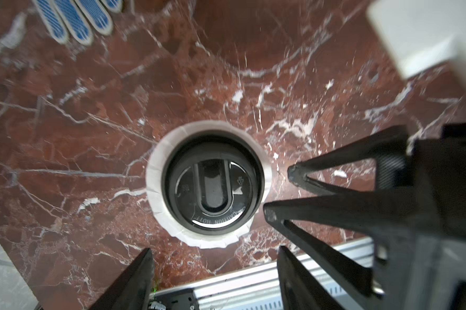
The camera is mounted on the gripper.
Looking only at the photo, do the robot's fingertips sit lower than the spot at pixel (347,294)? no
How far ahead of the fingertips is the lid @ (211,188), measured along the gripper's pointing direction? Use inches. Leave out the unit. 2.0
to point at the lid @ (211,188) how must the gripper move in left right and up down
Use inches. left by 0.0, up by 0.2
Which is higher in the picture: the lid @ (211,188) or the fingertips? the lid @ (211,188)
